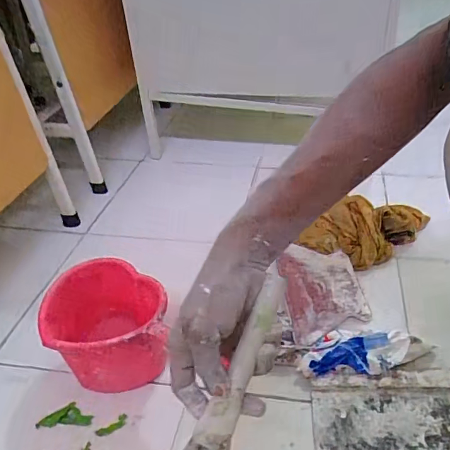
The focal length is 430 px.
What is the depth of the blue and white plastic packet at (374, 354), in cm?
58.6
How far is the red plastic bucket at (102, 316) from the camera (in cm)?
56.7
